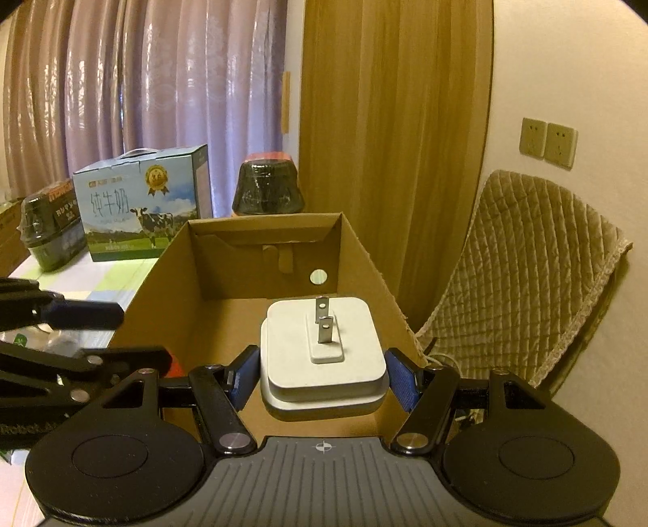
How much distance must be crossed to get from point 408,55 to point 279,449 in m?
0.772

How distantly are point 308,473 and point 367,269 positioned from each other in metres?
0.256

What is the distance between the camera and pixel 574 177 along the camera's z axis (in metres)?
0.424

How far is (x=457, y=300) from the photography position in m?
0.760

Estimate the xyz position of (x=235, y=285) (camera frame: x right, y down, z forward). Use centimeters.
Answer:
(-12.4, 0.6, 42.7)

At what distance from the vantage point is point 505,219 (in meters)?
0.587

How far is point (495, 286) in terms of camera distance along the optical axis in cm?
62.3

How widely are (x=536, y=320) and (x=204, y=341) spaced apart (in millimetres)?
584

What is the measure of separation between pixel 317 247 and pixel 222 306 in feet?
0.530

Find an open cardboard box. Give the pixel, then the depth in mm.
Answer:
[365, 260], 299 mm

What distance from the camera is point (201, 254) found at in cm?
39.4

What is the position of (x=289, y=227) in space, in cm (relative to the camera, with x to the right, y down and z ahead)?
(-4.3, -6.9, 39.2)

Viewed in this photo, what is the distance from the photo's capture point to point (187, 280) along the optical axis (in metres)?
0.364

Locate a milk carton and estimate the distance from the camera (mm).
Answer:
(142,203), 479 mm

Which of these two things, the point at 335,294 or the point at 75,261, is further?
the point at 75,261

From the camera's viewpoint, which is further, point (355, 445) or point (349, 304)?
point (349, 304)

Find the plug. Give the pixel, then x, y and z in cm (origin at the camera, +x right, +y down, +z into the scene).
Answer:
[322,365], at (0.0, 3.4, 11.9)

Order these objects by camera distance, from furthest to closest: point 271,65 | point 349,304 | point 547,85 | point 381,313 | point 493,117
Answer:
1. point 271,65
2. point 493,117
3. point 547,85
4. point 381,313
5. point 349,304

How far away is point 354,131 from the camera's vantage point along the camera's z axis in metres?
0.634

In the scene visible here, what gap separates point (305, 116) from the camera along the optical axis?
60.2 cm

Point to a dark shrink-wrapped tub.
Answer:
(267,191)
